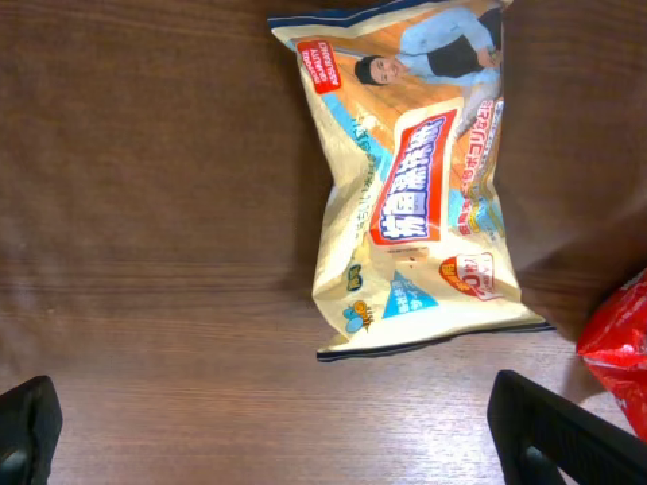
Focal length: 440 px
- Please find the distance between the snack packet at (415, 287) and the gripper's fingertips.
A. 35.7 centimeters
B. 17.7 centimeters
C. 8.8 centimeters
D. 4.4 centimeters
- B.
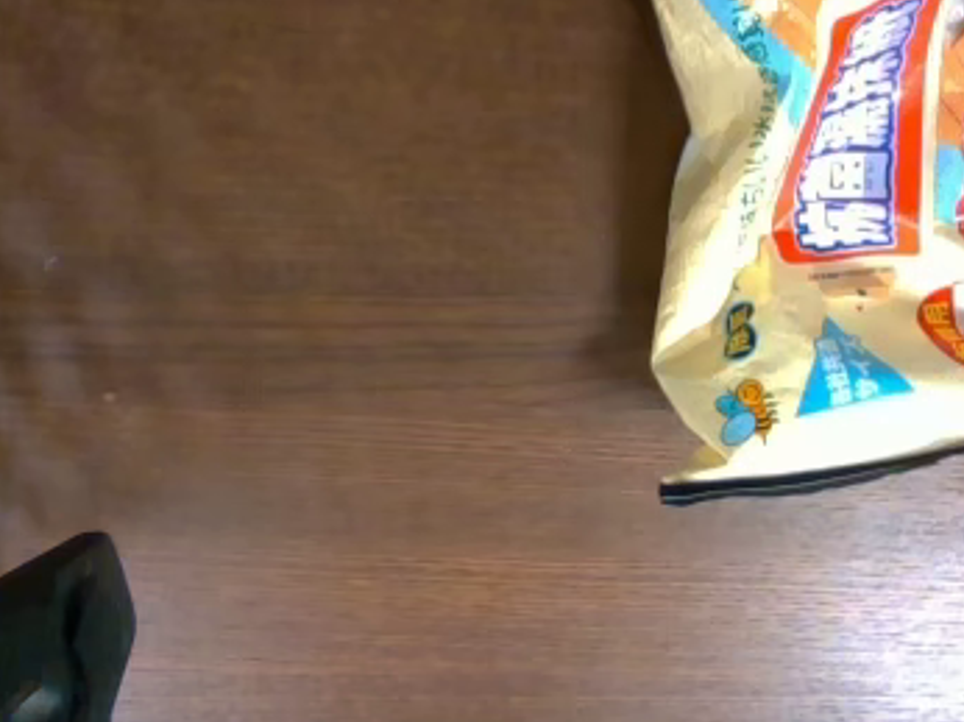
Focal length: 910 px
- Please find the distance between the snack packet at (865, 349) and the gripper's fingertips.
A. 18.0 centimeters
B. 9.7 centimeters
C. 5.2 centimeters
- A.
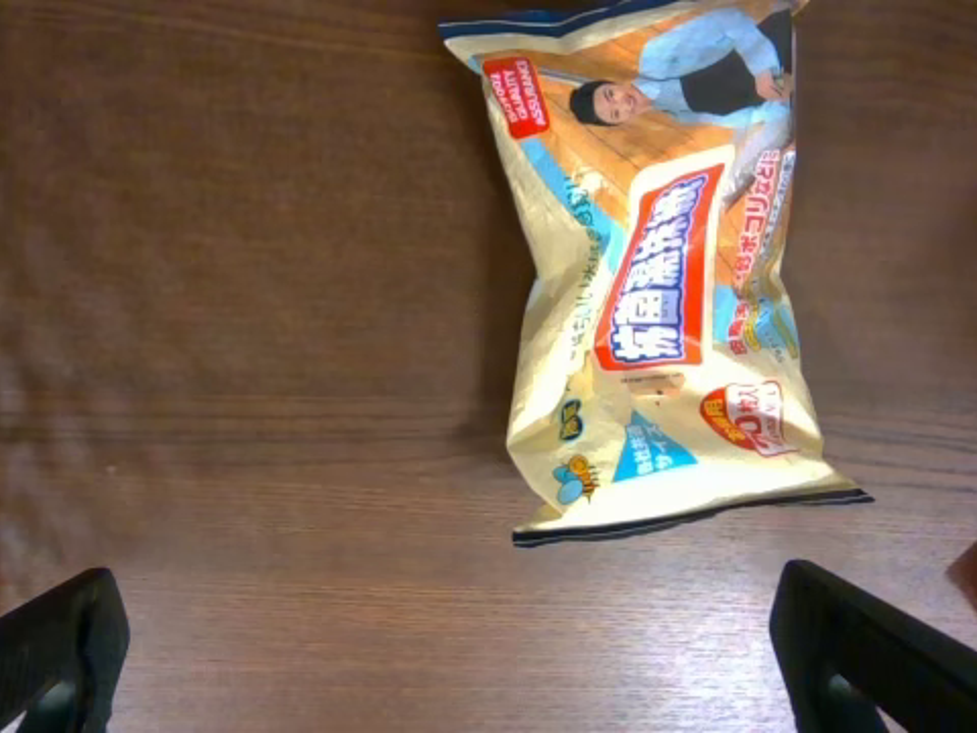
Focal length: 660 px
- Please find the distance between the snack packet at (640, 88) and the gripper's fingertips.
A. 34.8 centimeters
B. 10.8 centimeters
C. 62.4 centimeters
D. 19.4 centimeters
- D.
